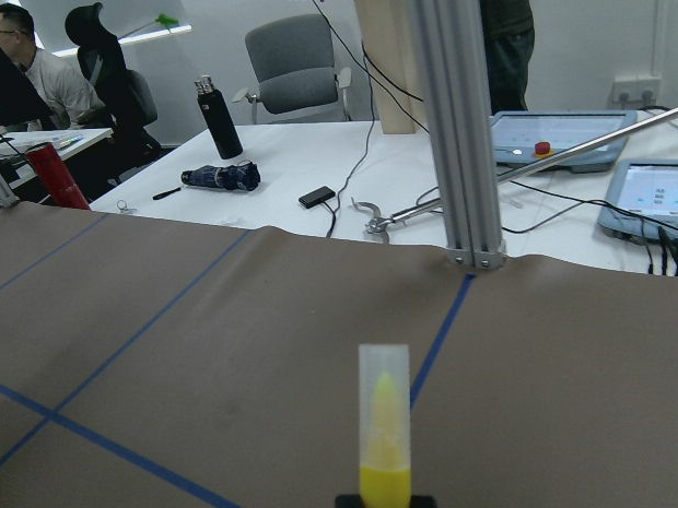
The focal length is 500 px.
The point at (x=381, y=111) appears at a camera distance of 129.7 cm.
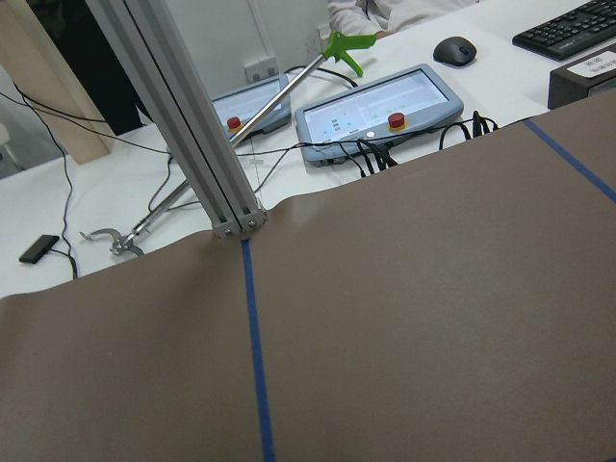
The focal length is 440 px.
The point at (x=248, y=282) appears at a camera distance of 46.8 cm.
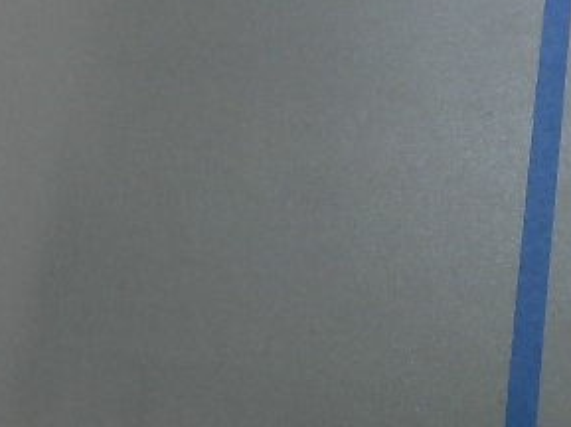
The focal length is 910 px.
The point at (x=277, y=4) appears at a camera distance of 35.2 cm.
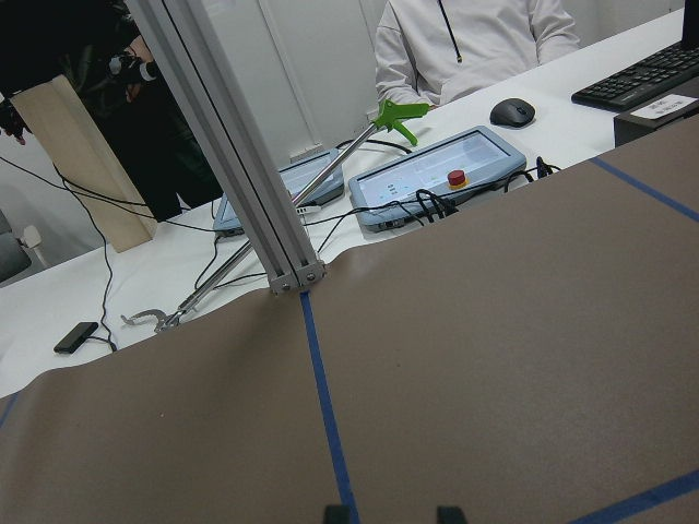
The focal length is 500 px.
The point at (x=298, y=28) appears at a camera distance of 229.6 cm.
